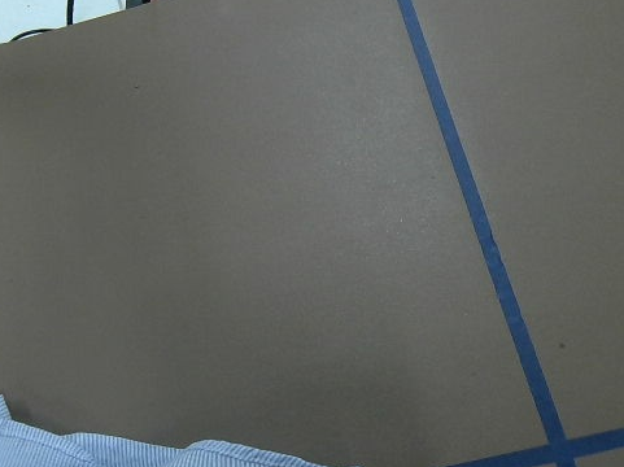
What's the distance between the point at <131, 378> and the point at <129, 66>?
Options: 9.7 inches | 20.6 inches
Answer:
9.7 inches
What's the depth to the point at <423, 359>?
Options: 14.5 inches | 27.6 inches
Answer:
14.5 inches
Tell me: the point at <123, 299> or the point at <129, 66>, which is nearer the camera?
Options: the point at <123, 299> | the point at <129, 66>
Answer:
the point at <123, 299>
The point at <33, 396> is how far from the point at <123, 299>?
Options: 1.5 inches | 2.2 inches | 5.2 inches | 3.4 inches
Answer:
3.4 inches
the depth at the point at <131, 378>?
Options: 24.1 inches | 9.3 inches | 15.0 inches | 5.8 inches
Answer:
15.0 inches
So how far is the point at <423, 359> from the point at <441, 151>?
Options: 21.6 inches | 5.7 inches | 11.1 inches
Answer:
5.7 inches
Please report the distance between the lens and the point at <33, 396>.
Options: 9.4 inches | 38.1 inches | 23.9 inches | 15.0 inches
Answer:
15.0 inches
